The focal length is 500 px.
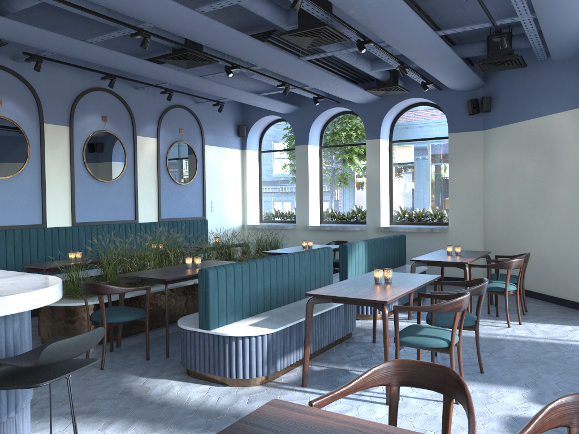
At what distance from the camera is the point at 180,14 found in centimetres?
514

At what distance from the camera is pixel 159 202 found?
9239mm

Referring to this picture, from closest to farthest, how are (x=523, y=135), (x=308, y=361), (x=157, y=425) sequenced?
(x=157, y=425) < (x=308, y=361) < (x=523, y=135)

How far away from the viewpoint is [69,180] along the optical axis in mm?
7694

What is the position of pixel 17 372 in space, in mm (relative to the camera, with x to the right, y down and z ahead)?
(-1159, 665, 2140)

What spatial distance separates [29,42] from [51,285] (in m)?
4.60

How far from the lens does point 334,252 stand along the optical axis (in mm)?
8887

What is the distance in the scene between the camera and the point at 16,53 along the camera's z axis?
6989 millimetres

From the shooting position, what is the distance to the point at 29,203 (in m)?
7.16

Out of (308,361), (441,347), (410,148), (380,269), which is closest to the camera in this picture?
(441,347)

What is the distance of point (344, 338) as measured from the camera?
5.33m

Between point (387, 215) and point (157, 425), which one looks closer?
point (157, 425)

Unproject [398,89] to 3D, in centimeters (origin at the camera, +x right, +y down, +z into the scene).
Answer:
(190, -223, 873)

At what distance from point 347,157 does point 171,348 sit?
6515 millimetres

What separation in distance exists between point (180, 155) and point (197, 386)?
6.36 m

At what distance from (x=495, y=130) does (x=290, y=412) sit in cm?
774

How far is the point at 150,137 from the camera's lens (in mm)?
9079

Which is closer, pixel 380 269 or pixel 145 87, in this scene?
pixel 380 269

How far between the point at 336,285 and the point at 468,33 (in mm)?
4911

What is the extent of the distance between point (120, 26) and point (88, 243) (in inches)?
139

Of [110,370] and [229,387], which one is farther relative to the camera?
[110,370]

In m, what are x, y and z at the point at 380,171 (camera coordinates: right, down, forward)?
(1.77, -0.88, 9.70)

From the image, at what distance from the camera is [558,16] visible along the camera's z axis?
205 inches
